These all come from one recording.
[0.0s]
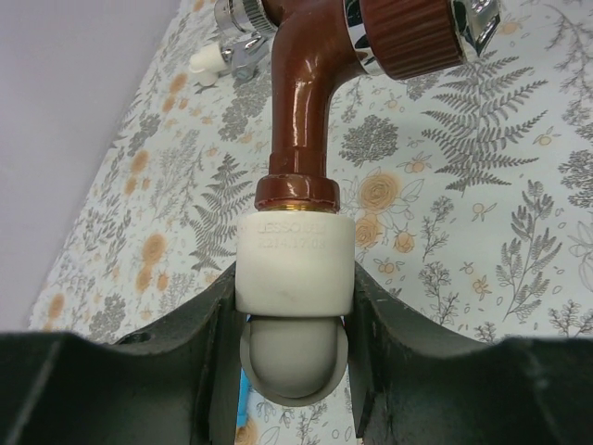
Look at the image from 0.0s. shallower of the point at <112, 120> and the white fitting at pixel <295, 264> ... the white fitting at pixel <295, 264>
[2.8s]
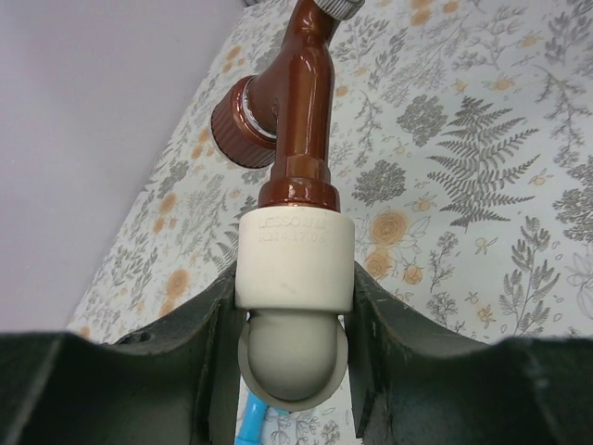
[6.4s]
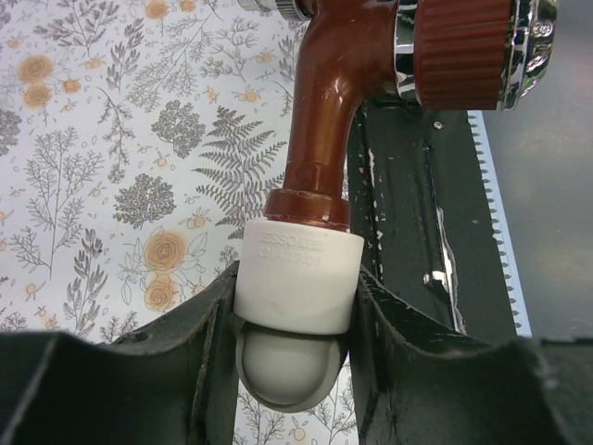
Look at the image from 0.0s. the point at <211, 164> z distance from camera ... 0.484 m
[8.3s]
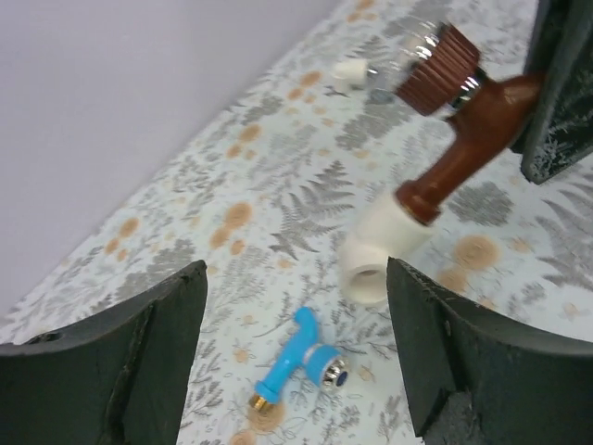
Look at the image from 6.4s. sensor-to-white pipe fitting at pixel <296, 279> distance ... 0.097 m
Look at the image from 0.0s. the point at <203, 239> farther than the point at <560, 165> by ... 0.170 m
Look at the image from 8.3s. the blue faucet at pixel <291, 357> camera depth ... 0.355 m
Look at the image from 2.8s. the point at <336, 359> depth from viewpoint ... 0.108 m
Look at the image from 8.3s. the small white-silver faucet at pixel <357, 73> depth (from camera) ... 0.540 m
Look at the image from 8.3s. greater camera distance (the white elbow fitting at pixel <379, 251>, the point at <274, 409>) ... the point at <274, 409>
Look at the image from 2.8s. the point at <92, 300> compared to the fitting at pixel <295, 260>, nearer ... the fitting at pixel <295, 260>
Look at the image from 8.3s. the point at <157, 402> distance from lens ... 0.098 m
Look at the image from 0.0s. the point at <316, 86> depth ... 0.113 m
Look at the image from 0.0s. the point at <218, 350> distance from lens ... 0.090 m
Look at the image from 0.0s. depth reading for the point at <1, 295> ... 0.563 m
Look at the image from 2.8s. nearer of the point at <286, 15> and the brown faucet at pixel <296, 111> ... the brown faucet at pixel <296, 111>
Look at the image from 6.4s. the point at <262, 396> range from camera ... 0.104 m
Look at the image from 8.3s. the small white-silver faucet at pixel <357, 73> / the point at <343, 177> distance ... 0.173 m
